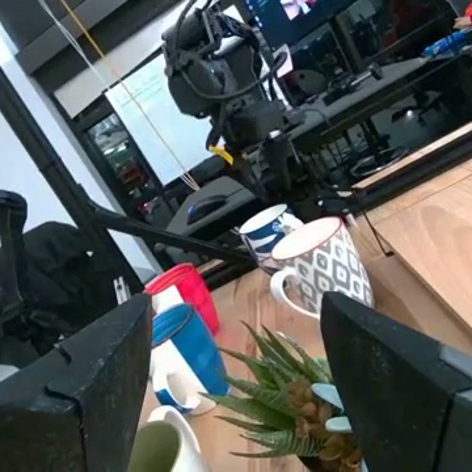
Query: With the gripper camera fixed, should the patterned mug at x=314, y=255 be shifted right or left to centre it horizontally?
Result: left
Query: in the frame, does the blue mug at x=188, y=373 sit left or right of the handle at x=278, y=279?
Result: left
Query: Quick one: in the image, is the patterned mug at x=314, y=255 down or up from the blue mug at x=188, y=373?
Result: up
Query: Please state whether the handle is down or up from the blue mug at x=188, y=373 in the image frame.
Result: up
